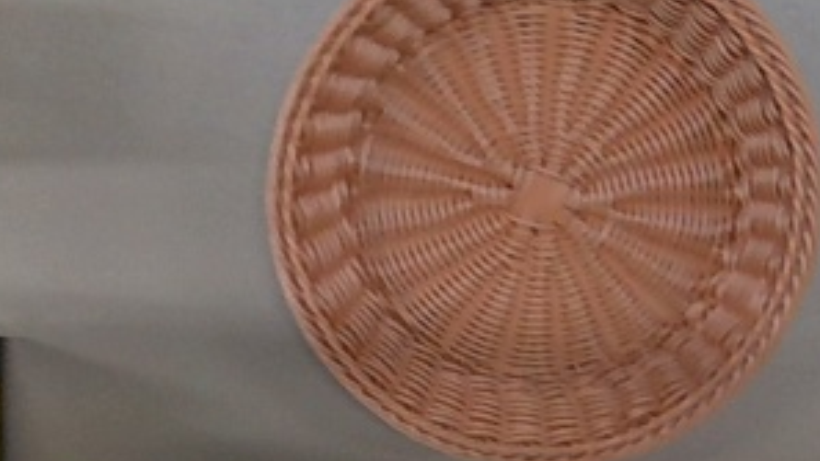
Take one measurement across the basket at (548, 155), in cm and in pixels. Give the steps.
Real span ≈ 28.9 cm
Edges: (301, 69), (790, 314)
Span in pixels = √((790 - 301)² + (314 - 69)²) = 547 px
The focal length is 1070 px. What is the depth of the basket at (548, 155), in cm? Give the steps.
Depth = focal length × real span / span in pixels = 1070 × 28.9 / 547 = 56.5 cm
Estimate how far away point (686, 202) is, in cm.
60.5
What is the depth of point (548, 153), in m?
0.601
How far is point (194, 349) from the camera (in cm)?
64.4
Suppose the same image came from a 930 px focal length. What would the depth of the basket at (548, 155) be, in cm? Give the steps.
Depth = focal length × real span / span in pixels = 930 × 28.9 / 547 = 49.1 cm
